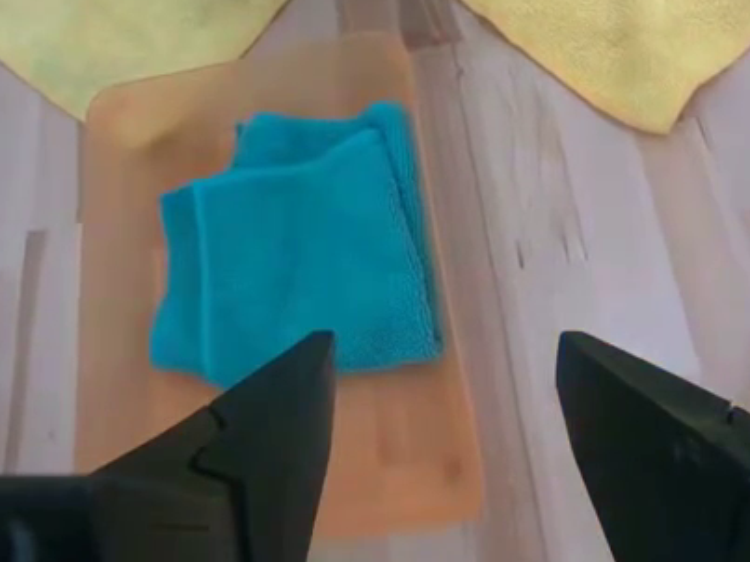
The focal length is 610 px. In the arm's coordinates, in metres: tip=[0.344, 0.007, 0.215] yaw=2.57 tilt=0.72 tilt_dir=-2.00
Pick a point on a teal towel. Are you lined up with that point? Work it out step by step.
Teal towel: at (294, 233)
Where the gripper would land if lowered straight down: (463, 428)
Offset right in the picture ≈ -0.093 m
Offset up in the picture ≈ 0.108 m
Picture right, in the arm's axes = (cos(yaw), sin(yaw)) = (cos(2.57), sin(2.57)) = (-0.841, 0.541)
Picture up, in the arm's axes = (-sin(yaw), cos(yaw)) = (-0.541, -0.841)
Move = offset right × picture right + offset up × picture up = -0.093 × (-0.841, 0.541) + 0.108 × (-0.541, -0.841) = (0.020, -0.141) m
Goal = tip + move = (0.344, 0.007) + (0.020, -0.141) = (0.364, -0.134) m
Distance to move = √(0.020² + (-0.141)²) = 0.142 m
Lined up (within 0.02 m)? 0.142 ≥ 0.02, so no
